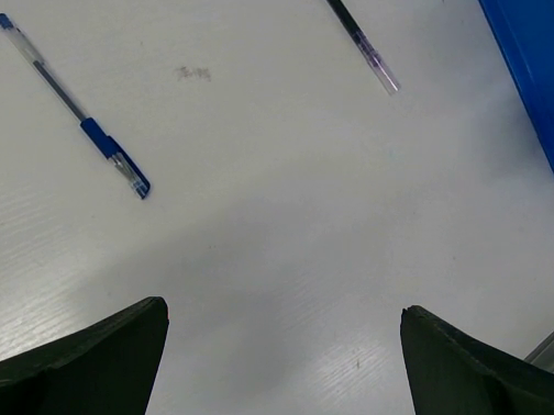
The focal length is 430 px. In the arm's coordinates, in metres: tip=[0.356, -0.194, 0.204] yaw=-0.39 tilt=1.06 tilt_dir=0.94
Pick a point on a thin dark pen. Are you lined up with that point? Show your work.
Thin dark pen: at (364, 45)
Spot straight below the gripper: (192, 314)
Gap right in the image ≈ 0.146 m
Gap up in the image ≈ 0.248 m
Image right, in the arm's axes = (cos(yaw), sin(yaw)) = (cos(-0.39), sin(-0.39)) = (0.925, -0.380)
Image up, in the arm's axes = (-sin(yaw), cos(yaw)) = (0.380, 0.925)
Move = gap right · image right + gap up · image up = 0.146 · (0.925, -0.380) + 0.248 · (0.380, 0.925) = (0.229, 0.174) m
New position = tip + move = (0.356, -0.194) + (0.229, 0.174) = (0.585, -0.020) m
Distance to move = √(0.229² + 0.174²) = 0.288 m
Lined up (within 0.02 m)? 0.288 ≥ 0.02, so no
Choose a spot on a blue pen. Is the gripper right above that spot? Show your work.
Blue pen: at (74, 105)
Spot straight below the gripper: (192, 314)
Gap right in the image ≈ -0.088 m
Gap up in the image ≈ 0.144 m
Image right, in the arm's axes = (cos(yaw), sin(yaw)) = (cos(-0.39), sin(-0.39)) = (0.925, -0.380)
Image up, in the arm's axes = (-sin(yaw), cos(yaw)) = (0.380, 0.925)
Move = gap right · image right + gap up · image up = -0.088 · (0.925, -0.380) + 0.144 · (0.380, 0.925) = (-0.027, 0.167) m
New position = tip + move = (0.356, -0.194) + (-0.027, 0.167) = (0.329, -0.027) m
Distance to move = √((-0.027)² + 0.167²) = 0.169 m
Lined up (within 0.02 m)? 0.169 ≥ 0.02, so no
